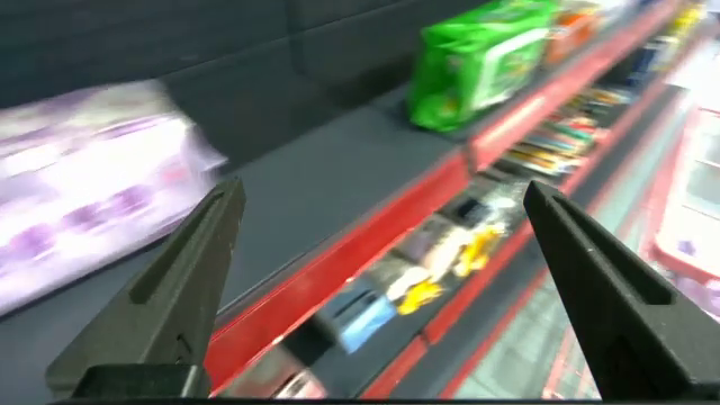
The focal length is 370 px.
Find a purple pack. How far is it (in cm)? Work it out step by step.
Pixel: (97, 197)
Endpoints: (45, 101), (122, 256)
Size in pixels = sqrt((122 - 45)^2 + (256 - 101)^2) = 173 px
Actual size: about 13.3 cm
Depth = focal length * actual size / size in pixels = 370 * 13.3 / 173 = 28.4 cm
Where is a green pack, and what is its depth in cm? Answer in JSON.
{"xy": [484, 56], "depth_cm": 37.4}
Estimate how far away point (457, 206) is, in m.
0.811
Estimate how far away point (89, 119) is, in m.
0.279
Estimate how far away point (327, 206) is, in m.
0.344
